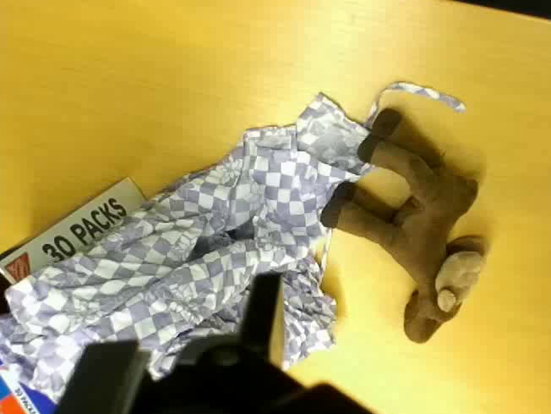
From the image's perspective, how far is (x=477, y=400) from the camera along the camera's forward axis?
68.3cm

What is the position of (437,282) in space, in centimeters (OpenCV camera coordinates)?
(15.3, 7.1, 57.3)

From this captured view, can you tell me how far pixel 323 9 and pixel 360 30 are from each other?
40 mm

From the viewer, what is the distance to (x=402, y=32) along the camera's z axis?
57.9 centimetres

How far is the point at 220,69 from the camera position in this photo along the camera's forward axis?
636mm

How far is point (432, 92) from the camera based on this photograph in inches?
23.09

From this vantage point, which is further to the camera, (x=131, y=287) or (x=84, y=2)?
(x=84, y=2)

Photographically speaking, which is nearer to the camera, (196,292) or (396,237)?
(196,292)

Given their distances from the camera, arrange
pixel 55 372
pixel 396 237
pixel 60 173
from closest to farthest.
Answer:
pixel 55 372 < pixel 396 237 < pixel 60 173

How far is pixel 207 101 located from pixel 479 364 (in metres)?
0.41

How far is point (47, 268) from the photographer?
50.8 cm

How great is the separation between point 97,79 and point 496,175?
42.0cm

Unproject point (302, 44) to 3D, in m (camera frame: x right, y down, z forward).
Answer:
(0.027, -0.157, 0.608)

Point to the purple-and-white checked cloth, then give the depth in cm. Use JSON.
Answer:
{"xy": [172, 259], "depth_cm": 56.1}

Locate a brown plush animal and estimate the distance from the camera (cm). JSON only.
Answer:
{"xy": [428, 213], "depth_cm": 56.8}

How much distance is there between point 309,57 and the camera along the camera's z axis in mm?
610

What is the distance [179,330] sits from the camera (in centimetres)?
52.1

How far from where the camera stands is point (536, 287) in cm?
62.3

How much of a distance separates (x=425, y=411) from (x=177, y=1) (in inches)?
20.51
